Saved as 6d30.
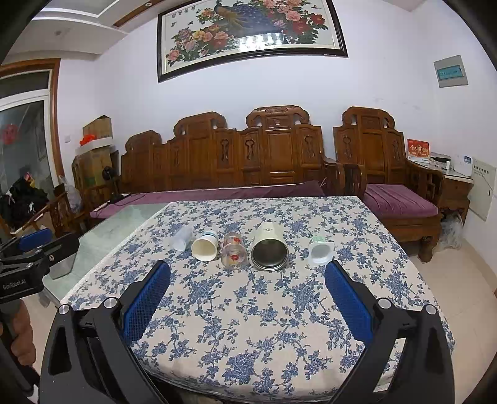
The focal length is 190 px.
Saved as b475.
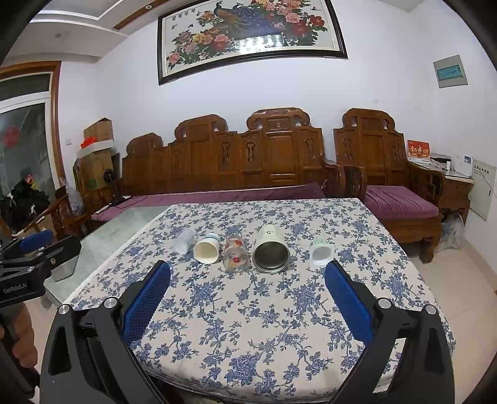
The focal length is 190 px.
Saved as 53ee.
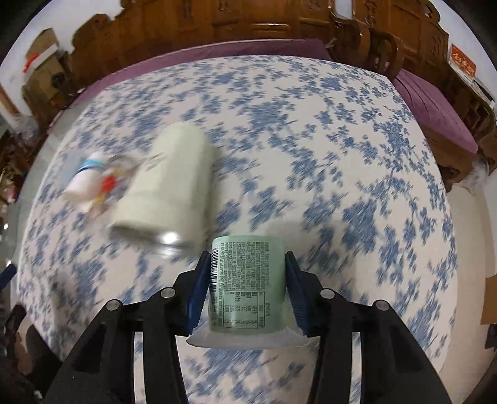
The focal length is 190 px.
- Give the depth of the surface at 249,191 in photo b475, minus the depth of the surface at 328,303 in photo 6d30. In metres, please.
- 1.147 metres.
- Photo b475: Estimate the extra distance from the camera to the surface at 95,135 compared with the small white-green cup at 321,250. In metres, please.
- 1.175 metres.
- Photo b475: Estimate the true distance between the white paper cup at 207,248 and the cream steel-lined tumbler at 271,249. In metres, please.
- 0.175 metres.
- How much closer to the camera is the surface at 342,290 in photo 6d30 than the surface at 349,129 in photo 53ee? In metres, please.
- 0.165 metres.
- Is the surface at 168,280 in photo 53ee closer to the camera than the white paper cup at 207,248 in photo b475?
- Yes.
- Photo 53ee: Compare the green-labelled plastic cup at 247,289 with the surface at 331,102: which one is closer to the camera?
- The green-labelled plastic cup at 247,289.
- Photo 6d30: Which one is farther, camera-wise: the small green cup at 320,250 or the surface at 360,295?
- The small green cup at 320,250.
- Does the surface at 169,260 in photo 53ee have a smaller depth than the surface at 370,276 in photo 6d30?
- Yes.
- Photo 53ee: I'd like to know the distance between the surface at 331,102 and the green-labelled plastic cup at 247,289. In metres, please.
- 0.335 metres.
